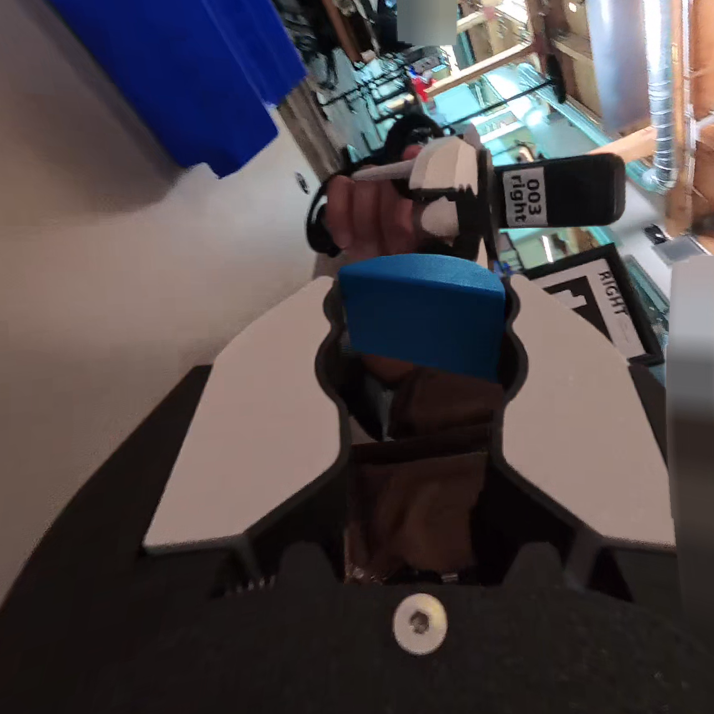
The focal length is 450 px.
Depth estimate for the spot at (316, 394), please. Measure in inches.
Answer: Looks like 3.5 in.
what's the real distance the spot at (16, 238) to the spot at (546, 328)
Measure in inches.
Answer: About 11.2 in, straight-line.
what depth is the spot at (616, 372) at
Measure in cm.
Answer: Depth: 8.3 cm.
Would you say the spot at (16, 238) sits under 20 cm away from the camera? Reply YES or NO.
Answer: NO
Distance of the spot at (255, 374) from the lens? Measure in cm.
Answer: The spot at (255, 374) sits about 9.4 cm away.
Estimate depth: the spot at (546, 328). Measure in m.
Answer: Looks like 0.096 m.
